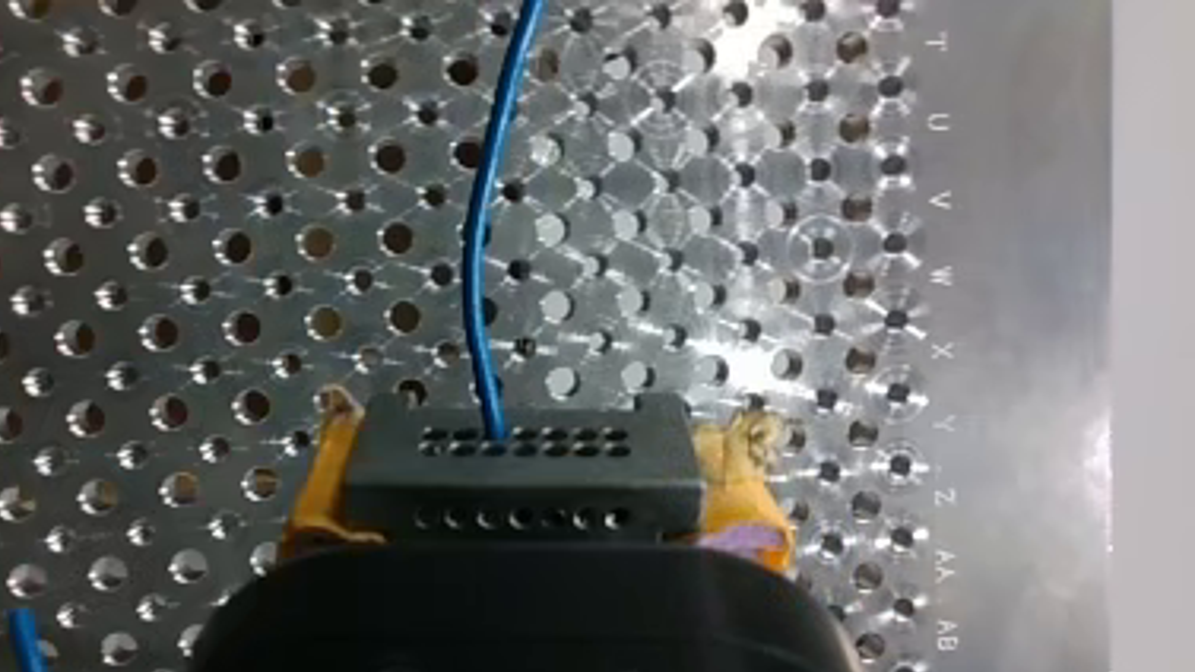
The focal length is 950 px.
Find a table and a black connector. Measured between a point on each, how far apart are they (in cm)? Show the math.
Table: pixel (90, 239), depth ≈ 23.3 cm
Black connector: pixel (518, 458), depth ≈ 11.3 cm
Difference in the image plane ≈ 11.4 cm
Depth difference = 23.3 − 11.3 = 12.0 cm
Total distance = √(difference in the image plane² + depth difference²) = √(11.4² + 12.0²) = 16.6 cm
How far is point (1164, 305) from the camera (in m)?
0.268
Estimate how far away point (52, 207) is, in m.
0.231
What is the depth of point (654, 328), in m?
0.249
